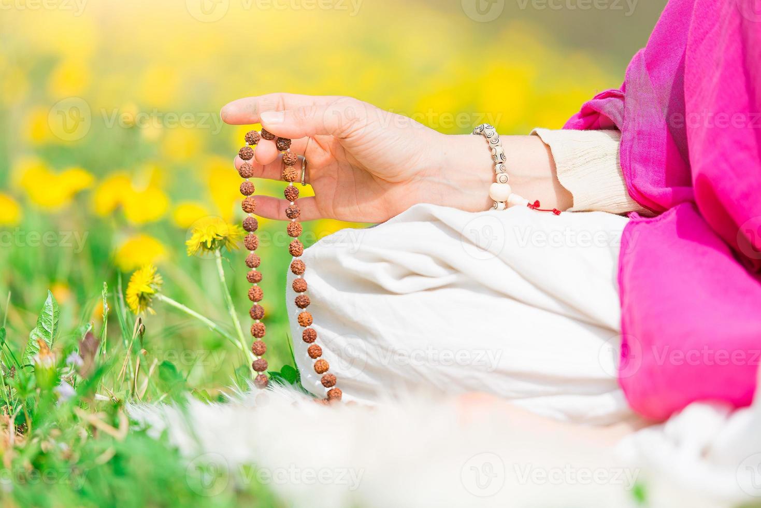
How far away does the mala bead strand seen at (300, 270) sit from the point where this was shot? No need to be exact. The mala bead strand seen at (300, 270) appears at a camera distance of 63 cm.
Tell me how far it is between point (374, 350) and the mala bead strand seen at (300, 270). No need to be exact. The actual distance between point (374, 350) and the mala bead strand seen at (300, 270) is close to 7 cm.
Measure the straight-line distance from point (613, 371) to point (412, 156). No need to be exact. Point (412, 156) lies at a distance from point (613, 371) of about 20 cm.
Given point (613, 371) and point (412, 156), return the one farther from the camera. Of point (613, 371) and point (412, 156), the more distant from the viewpoint is point (412, 156).
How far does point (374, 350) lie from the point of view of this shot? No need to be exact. Looking through the camera, point (374, 350) is about 59 cm away.
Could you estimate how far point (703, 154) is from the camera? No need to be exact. The distance between the lens and point (703, 154) is 55 cm.
